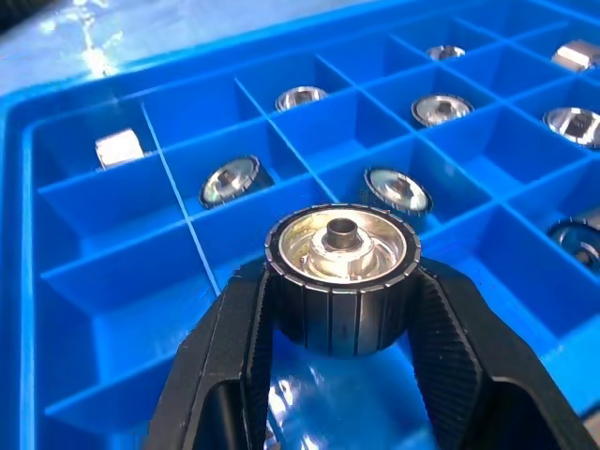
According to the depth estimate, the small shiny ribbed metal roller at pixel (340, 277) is 3 inches from the camera.
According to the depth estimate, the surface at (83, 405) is 4 inches from the camera.
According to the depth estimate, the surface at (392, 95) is 8 inches from the camera.
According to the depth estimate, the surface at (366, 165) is 7 inches from the camera.
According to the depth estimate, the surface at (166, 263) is 6 inches from the camera.
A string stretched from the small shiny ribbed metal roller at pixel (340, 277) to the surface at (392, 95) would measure 6 inches.
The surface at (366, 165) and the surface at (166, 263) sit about 4 inches from each other.
